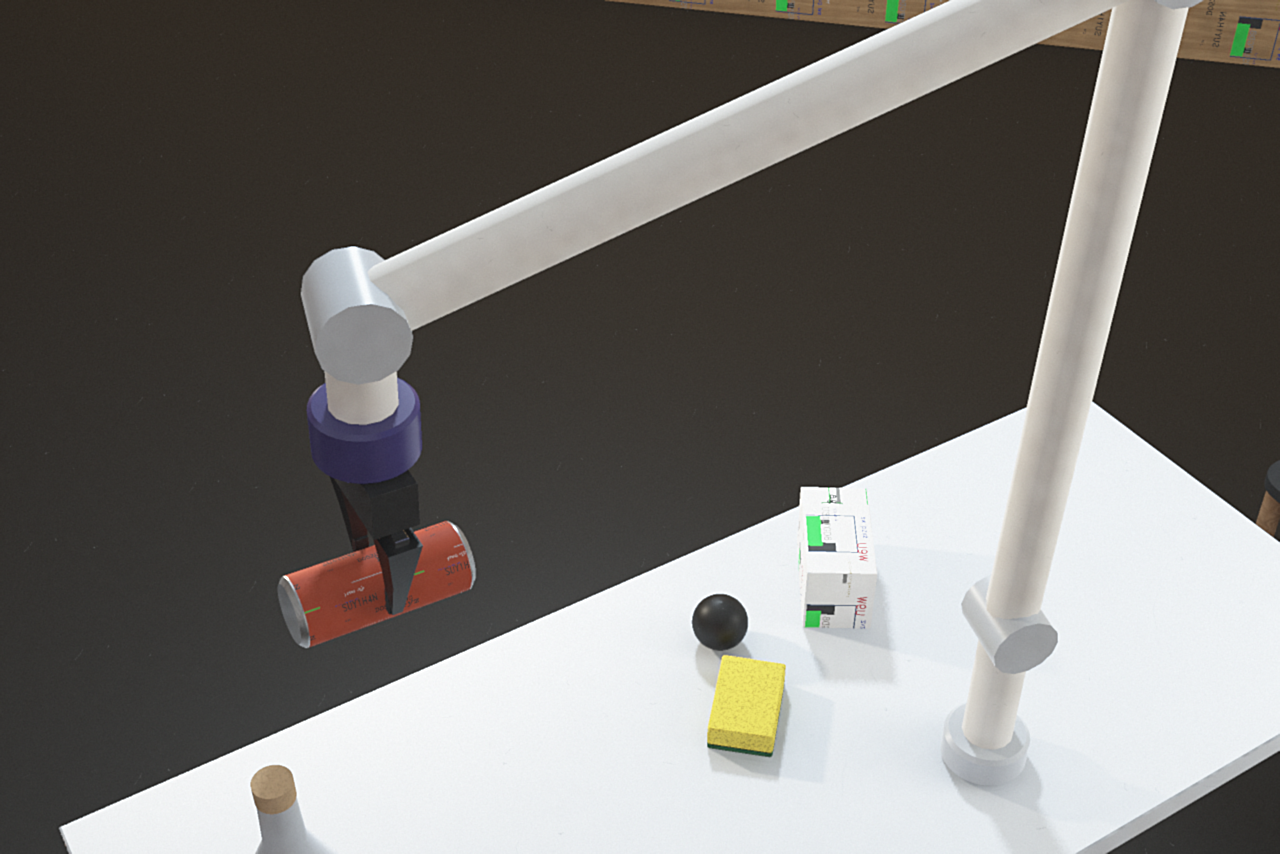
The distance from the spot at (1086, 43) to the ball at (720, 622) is ten feet.
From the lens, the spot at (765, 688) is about five feet away.
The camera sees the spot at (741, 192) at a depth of twelve feet.
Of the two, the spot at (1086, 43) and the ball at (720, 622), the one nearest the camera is the ball at (720, 622).
